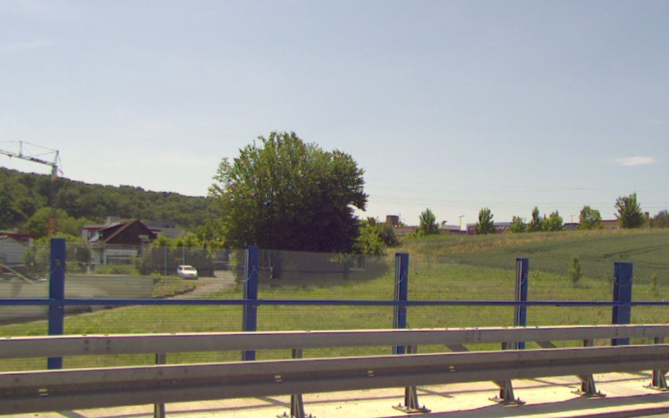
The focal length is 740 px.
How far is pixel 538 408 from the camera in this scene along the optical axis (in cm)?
748

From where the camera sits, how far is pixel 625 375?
31.9 feet

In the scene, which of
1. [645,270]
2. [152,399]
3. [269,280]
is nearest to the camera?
[152,399]

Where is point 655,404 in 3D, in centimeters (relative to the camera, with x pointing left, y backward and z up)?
(-368, -823, -215)

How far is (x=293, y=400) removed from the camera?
22.3 ft

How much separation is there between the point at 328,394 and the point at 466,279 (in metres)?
64.5

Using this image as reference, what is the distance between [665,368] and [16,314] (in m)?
70.2

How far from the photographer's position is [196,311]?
214 feet

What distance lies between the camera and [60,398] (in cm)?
562

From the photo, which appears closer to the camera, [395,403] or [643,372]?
[395,403]

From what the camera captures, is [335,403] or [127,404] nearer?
[127,404]

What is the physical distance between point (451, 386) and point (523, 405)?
1067mm

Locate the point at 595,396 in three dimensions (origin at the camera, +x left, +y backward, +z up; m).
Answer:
(-2.98, -8.21, -2.05)

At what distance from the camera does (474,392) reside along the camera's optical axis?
8192 millimetres

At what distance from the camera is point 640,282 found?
6196 centimetres

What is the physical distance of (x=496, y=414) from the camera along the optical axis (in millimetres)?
7220

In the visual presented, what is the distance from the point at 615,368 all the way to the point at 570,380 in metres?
1.50

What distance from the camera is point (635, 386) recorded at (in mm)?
9056

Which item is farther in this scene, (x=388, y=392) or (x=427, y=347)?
(x=388, y=392)

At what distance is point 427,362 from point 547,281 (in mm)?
61702

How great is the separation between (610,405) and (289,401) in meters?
3.67

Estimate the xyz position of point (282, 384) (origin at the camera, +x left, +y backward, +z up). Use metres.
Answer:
(0.47, -6.57, -1.52)

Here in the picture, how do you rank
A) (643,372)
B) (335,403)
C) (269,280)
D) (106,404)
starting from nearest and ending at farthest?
1. (106,404)
2. (335,403)
3. (643,372)
4. (269,280)
